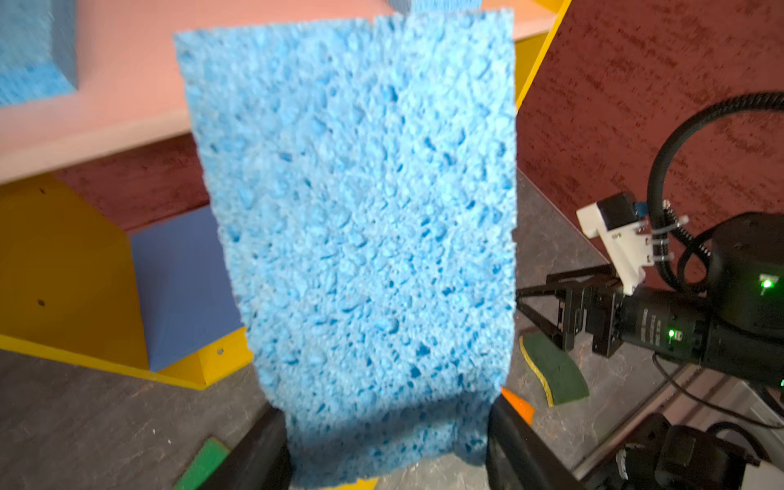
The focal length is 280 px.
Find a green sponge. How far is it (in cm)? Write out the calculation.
Pixel: (559, 375)
Edge pixels: (536, 375), (570, 357)
Apparent size = √((570 - 536)² + (375 - 357)²) = 38 px
True size ≈ 6.8 cm
Distance = focal length × true size / apparent size = 280 × 6.8 / 38 = 50.1 cm
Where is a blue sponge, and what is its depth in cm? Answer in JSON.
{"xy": [352, 119], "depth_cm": 6.1}
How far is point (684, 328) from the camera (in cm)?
23.7
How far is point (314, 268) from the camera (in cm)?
6.8
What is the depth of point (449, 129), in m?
0.064
